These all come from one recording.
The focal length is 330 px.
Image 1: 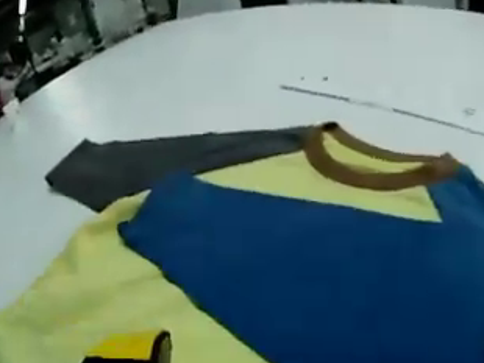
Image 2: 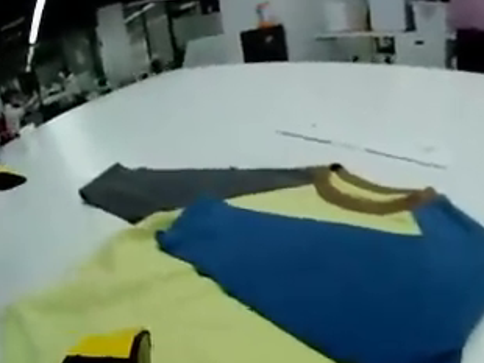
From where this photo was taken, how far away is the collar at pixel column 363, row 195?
32.5 centimetres
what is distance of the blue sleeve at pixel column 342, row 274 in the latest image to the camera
23.4 centimetres
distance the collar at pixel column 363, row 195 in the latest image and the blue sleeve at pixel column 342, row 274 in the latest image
11.8 centimetres
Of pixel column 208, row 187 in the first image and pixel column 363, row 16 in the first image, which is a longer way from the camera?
pixel column 363, row 16 in the first image
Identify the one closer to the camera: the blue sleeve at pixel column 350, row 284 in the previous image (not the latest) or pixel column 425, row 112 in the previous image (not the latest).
the blue sleeve at pixel column 350, row 284 in the previous image (not the latest)
